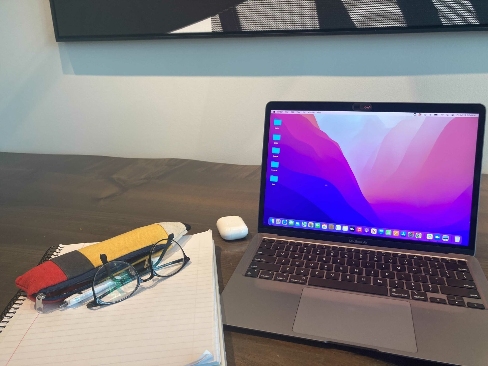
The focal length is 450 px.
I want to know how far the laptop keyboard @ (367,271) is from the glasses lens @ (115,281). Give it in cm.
about 29.4 cm
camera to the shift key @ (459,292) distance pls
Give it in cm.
about 49.3 cm
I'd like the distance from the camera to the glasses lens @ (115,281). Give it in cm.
about 50.2 cm
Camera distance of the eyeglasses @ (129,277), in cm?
about 51.0 cm
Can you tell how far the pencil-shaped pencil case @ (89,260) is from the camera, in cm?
about 51.6 cm
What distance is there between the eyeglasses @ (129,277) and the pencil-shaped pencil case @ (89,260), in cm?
about 5.1 cm
